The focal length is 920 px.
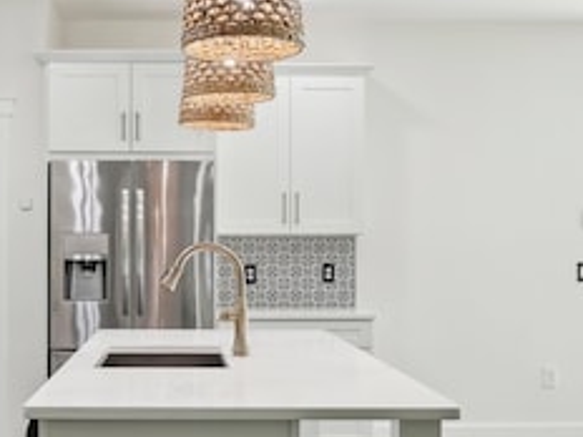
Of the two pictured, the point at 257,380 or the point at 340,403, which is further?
the point at 257,380

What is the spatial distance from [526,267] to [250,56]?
394 centimetres

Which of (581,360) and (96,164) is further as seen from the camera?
(581,360)

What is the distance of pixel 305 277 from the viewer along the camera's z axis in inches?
220

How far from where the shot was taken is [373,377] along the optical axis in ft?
8.23

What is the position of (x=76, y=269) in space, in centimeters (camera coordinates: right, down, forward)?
(-117, 28, 491)

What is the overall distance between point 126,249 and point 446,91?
7.54 ft

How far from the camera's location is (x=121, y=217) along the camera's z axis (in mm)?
4948

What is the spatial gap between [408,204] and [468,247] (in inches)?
18.3

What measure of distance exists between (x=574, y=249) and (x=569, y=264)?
0.33 ft

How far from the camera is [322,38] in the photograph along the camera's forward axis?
18.9 ft

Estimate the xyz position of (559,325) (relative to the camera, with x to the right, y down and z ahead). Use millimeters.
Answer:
(1649, 674, 5942)

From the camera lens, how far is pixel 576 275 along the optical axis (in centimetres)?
598

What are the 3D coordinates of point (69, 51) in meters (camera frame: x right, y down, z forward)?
(-1.24, -0.92, 5.03)

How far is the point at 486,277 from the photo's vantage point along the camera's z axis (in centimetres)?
591

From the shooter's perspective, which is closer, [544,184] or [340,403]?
[340,403]

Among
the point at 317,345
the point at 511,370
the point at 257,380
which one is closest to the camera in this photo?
the point at 257,380

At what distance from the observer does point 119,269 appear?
4.93m

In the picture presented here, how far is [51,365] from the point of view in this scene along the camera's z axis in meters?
4.91

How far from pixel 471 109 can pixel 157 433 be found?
14.0 feet

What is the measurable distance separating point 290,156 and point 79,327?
61.0 inches

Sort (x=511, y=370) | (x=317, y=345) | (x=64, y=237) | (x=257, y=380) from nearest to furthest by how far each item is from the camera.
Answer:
1. (x=257, y=380)
2. (x=317, y=345)
3. (x=64, y=237)
4. (x=511, y=370)

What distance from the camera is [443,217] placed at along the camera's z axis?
589 cm
